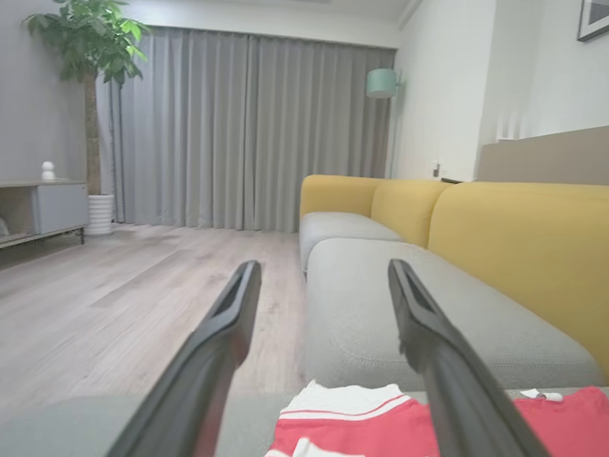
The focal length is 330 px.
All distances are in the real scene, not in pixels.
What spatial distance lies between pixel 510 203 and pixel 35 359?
165.2cm

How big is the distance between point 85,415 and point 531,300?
1.021m

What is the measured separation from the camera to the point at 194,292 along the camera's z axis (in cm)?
173.3

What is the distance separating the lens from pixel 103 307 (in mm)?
1495

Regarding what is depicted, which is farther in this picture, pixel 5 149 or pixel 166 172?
pixel 166 172

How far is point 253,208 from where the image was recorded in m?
3.694

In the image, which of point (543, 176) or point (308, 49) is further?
point (308, 49)

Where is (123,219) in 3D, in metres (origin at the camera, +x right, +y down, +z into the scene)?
(-1.979, -0.096, 3.652)

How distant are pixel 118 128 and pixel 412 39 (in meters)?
3.071

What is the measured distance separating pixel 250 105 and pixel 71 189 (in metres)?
1.893

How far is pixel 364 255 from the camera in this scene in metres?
1.211

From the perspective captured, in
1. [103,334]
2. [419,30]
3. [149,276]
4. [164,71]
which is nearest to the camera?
[103,334]

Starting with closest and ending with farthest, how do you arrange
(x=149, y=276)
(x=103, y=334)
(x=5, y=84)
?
(x=103, y=334)
(x=149, y=276)
(x=5, y=84)

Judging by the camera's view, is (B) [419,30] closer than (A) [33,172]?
No

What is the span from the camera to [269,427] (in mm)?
347

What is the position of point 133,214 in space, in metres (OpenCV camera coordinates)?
(-1.863, -0.154, 3.643)

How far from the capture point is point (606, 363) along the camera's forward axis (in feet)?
2.054

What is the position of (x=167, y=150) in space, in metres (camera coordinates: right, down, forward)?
(-1.453, -0.828, 3.584)

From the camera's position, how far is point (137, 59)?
338.8 cm

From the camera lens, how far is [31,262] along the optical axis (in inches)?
82.12

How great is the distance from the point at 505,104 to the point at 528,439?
213.2 cm

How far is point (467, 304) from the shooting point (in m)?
0.766

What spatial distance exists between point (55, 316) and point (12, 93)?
183.2cm
